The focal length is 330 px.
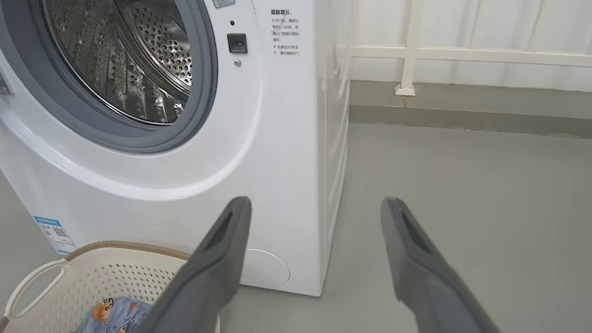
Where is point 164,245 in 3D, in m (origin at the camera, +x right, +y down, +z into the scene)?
(-0.233, 0.139, 0.594)

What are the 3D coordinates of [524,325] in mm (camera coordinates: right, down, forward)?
(374, 261, 537)

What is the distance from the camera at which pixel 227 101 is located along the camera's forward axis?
0.41 meters

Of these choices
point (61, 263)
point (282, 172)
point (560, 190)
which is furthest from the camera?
point (560, 190)

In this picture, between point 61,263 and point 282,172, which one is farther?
point 61,263

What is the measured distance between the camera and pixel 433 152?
98.2 centimetres

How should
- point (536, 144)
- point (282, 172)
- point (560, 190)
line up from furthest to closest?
point (536, 144) → point (560, 190) → point (282, 172)

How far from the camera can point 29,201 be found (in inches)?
24.06

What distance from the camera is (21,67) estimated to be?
45.6 cm

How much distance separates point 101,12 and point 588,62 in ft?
4.42

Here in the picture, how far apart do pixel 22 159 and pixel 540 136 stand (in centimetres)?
132.7

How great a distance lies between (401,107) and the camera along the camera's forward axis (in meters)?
1.10

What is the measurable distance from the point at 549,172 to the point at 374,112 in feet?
1.74

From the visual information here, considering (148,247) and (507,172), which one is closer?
(148,247)

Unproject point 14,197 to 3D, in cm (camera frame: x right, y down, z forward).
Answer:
(-78.1, 8.6, 91.7)

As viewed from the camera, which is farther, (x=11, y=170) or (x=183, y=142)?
(x=11, y=170)

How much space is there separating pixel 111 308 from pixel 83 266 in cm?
8.5

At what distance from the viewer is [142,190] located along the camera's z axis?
0.54 meters

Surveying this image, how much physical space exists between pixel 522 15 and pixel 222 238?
1271 millimetres

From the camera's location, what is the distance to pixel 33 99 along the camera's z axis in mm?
489

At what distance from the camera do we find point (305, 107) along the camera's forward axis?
373mm

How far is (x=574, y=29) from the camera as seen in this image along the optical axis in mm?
970

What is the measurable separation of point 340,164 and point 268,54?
0.40 metres
